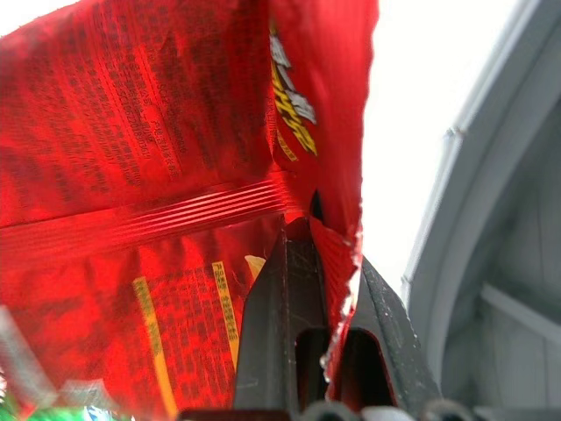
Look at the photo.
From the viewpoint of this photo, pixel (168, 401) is 0.11 metres away.
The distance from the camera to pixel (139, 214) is 0.11 metres.
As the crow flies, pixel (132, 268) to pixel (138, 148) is 0.04 metres.
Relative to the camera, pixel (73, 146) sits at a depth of 0.09 metres.
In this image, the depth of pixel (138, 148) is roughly 0.09 metres.
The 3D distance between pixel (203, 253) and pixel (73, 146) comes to 0.05 metres.
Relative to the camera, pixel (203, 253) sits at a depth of 0.11 metres.
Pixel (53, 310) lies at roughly 0.11 metres from the camera.
